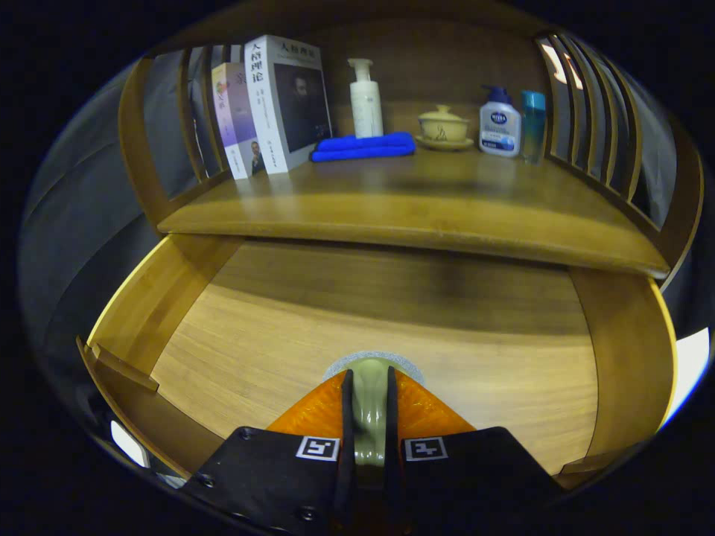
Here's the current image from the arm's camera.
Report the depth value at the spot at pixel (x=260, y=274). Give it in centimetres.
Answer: It's roughly 31.0 centimetres from the lens.
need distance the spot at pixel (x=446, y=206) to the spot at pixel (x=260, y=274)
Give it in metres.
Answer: Approximately 0.252 metres.
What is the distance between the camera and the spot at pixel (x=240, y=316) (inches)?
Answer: Maybe 10.0 inches.
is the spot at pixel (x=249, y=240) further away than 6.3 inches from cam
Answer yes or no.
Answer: yes
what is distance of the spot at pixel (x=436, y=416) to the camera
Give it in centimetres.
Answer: Depth: 7.7 centimetres.
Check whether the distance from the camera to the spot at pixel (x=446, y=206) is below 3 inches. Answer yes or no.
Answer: no
